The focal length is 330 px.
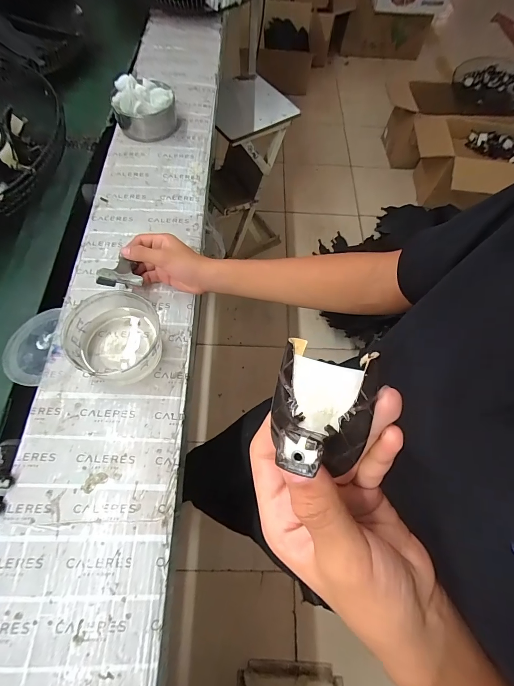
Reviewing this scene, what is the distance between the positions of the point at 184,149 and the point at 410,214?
4.435 ft

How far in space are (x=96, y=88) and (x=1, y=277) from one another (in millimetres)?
613

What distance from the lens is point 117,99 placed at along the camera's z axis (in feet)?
1.991

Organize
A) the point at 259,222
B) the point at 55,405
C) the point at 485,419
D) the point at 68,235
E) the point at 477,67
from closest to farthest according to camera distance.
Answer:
the point at 485,419 → the point at 55,405 → the point at 68,235 → the point at 259,222 → the point at 477,67

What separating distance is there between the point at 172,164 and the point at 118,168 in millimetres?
104

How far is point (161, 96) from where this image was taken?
2.003 feet

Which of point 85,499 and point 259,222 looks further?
point 259,222

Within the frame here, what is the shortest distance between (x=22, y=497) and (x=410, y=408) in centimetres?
43.7

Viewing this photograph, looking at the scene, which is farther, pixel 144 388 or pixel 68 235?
pixel 68 235

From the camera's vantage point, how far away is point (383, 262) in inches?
15.55

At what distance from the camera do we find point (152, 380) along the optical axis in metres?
0.451

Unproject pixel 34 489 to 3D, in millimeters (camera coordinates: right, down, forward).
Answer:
(-263, 174, 388)

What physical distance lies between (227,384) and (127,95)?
976mm

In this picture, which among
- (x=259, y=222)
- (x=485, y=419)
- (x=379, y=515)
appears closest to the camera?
(x=379, y=515)

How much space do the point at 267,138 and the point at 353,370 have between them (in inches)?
52.91

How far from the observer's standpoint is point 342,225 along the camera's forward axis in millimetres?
1795

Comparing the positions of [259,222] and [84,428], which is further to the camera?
[259,222]

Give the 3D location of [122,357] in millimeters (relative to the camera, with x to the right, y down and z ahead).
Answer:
(-186, 20, 455)

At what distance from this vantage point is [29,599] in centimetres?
34.5

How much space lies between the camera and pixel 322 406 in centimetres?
15.5

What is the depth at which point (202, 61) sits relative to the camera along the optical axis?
805 millimetres

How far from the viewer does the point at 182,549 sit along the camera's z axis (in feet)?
3.546

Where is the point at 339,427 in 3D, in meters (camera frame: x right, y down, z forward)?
(0.038, 0.039, 0.151)
